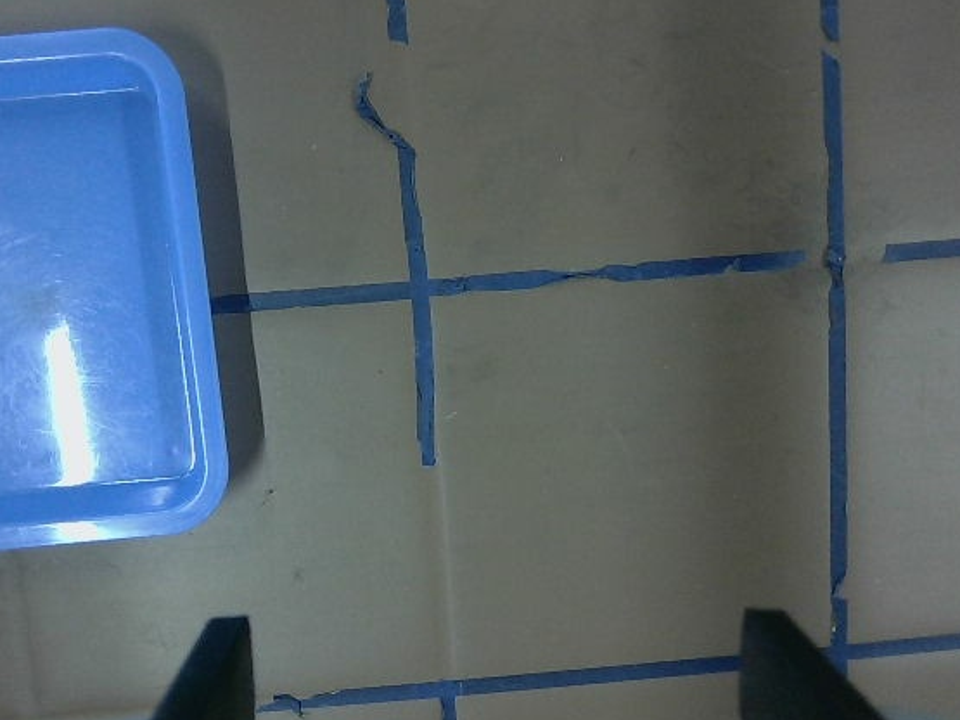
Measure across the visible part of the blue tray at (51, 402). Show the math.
True size ~ 25.9 cm
Opposite edges: (10, 36), (54, 542)
Size in the image = sqrt((54 - 10)**2 + (542 - 36)**2) = 508 px
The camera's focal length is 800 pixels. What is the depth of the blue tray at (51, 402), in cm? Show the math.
Depth = focal length * true size / size in the image = 800 * 25.9 / 508 = 40.8 cm
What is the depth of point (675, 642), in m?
0.48
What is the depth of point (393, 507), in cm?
46.4
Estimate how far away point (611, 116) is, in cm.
44.2
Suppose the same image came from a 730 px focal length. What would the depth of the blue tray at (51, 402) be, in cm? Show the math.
Depth = focal length * true size / size in the image = 730 * 25.9 / 508 = 37.2 cm
